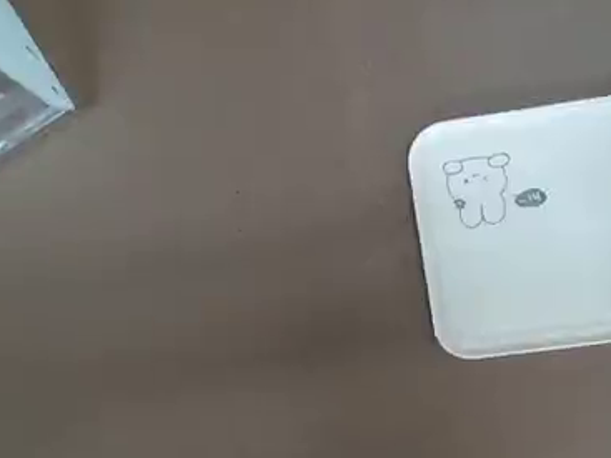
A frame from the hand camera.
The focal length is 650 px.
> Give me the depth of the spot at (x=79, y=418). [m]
The spot at (x=79, y=418) sits about 0.70 m away.
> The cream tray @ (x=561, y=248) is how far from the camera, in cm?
56 cm.
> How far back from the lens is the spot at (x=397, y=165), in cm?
Looks like 59 cm.
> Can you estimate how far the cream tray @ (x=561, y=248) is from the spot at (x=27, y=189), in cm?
Around 51 cm, point to point.
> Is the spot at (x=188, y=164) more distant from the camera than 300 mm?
yep
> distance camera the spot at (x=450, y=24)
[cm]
56 cm.
